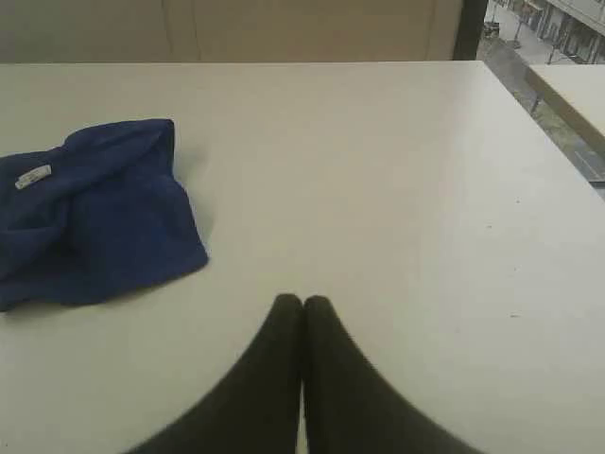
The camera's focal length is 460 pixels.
1. What's the horizontal offset of the towel seen at (89, 213) from the tool tip in this view in cm? No need to be exact. Tell me briefly.
16 cm left, more or less.
2. How much approach distance remains between the fingertips and the towel seen at (89, 213) in cm? No need to be exact. Tell me briefly.
Looks like 23 cm.
